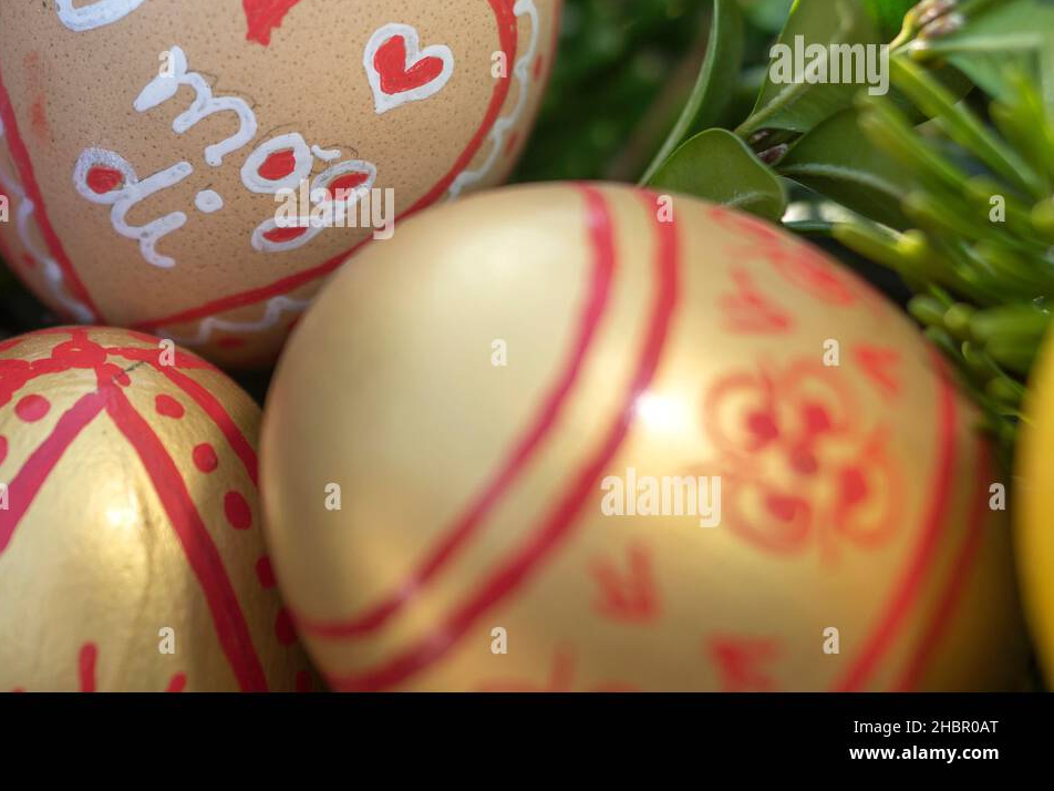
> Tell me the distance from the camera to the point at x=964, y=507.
0.13 meters
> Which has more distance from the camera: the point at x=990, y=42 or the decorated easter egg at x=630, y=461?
the point at x=990, y=42
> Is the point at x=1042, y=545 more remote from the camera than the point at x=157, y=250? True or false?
false
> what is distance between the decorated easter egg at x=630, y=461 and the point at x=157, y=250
0.05 meters
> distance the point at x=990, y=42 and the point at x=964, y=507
0.04 meters
